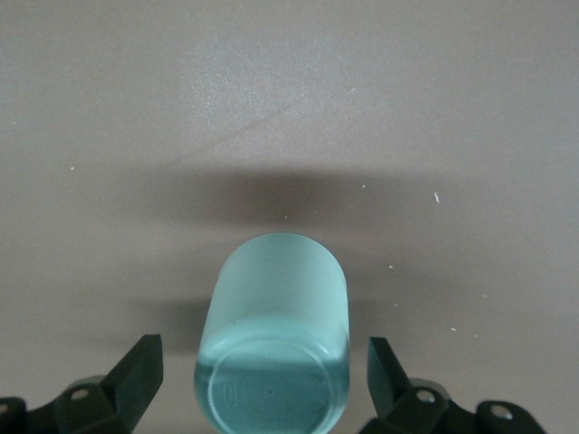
**my fingertips and the pale mint green cup, less than 5.7 cm apart?**
Yep.

